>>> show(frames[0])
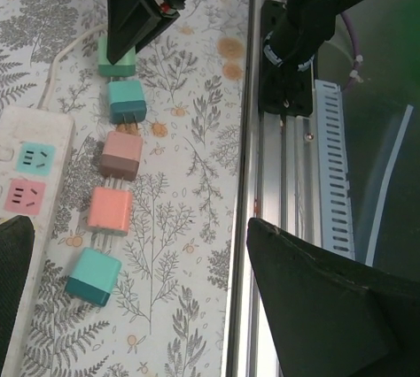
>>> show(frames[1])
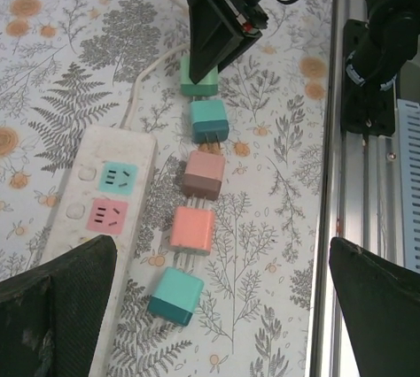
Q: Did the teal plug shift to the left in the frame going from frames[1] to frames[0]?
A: Yes.
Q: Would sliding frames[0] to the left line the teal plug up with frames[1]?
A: No.
